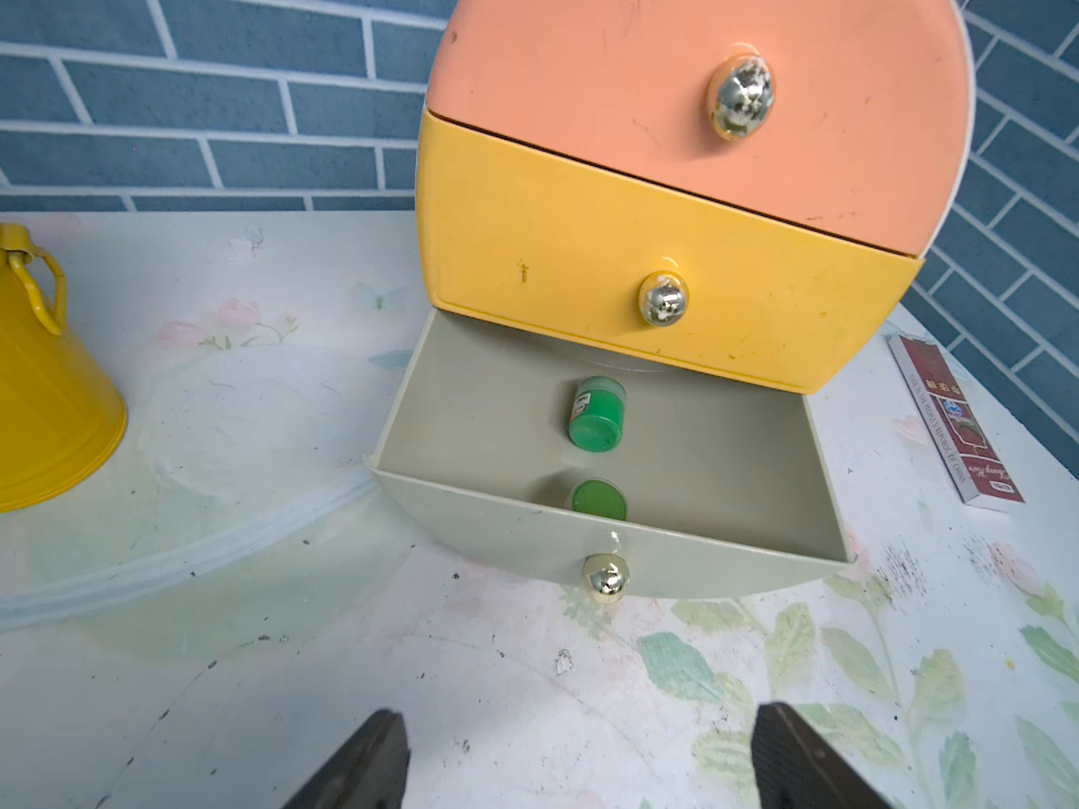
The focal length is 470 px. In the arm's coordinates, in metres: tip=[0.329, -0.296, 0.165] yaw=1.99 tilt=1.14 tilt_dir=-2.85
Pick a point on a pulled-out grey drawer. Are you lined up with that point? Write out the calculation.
Pulled-out grey drawer: at (715, 465)
Going straight down, the gripper lands at: (493, 781)
Error right in the picture ~ 0.120 m
Error up in the picture ~ 0.157 m
Picture right, in the arm's axes = (cos(yaw), sin(yaw)) = (cos(1.99), sin(1.99)) = (-0.407, 0.913)
Picture up, in the arm's axes = (-sin(yaw), cos(yaw)) = (-0.913, -0.407)
Move = error right * picture right + error up * picture up = 0.120 * (-0.407, 0.913) + 0.157 * (-0.913, -0.407) = (-0.192, 0.046) m
Goal = tip + move = (0.329, -0.296) + (-0.192, 0.046) = (0.137, -0.250) m
Length of the move = sqrt((-0.192)**2 + 0.046**2) = 0.197 m
Lined up (within 0.02 m)? 0.197 >= 0.02, so no
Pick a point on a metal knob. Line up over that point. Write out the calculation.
Metal knob: at (663, 294)
Going straight down, the gripper lands at: (493, 781)
Error right in the picture ~ 0.041 m
Error up in the picture ~ 0.159 m
Picture right, in the arm's axes = (cos(yaw), sin(yaw)) = (cos(1.99), sin(1.99)) = (-0.407, 0.913)
Picture up, in the arm's axes = (-sin(yaw), cos(yaw)) = (-0.913, -0.407)
Move = error right * picture right + error up * picture up = 0.041 * (-0.407, 0.913) + 0.159 * (-0.913, -0.407) = (-0.162, -0.027) m
Goal = tip + move = (0.329, -0.296) + (-0.162, -0.027) = (0.167, -0.323) m
Length of the move = sqrt((-0.162)**2 + (-0.027)**2) = 0.164 m
Lined up before the move (within 0.02 m)? 0.164 >= 0.02, so no
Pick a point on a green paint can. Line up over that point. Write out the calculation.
Green paint can: at (598, 402)
Going straight down, the gripper lands at: (493, 781)
Error right in the picture ~ 0.039 m
Error up in the picture ~ 0.180 m
Picture right, in the arm's axes = (cos(yaw), sin(yaw)) = (cos(1.99), sin(1.99)) = (-0.407, 0.913)
Picture up, in the arm's axes = (-sin(yaw), cos(yaw)) = (-0.913, -0.407)
Move = error right * picture right + error up * picture up = 0.039 * (-0.407, 0.913) + 0.180 * (-0.913, -0.407) = (-0.180, -0.038) m
Goal = tip + move = (0.329, -0.296) + (-0.180, -0.038) = (0.149, -0.334) m
Length of the move = sqrt((-0.180)**2 + (-0.038)**2) = 0.184 m
Lined up before the move (within 0.02 m)? 0.184 >= 0.02, so no
